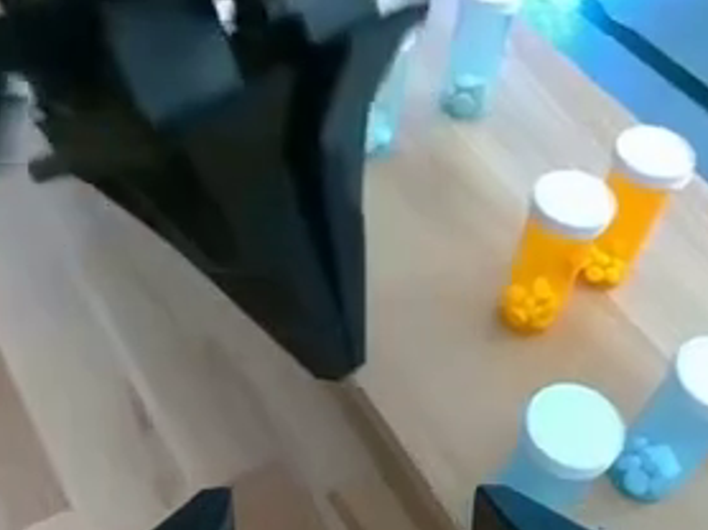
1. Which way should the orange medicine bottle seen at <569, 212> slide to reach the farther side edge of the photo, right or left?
left
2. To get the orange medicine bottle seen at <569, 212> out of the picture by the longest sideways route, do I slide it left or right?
left
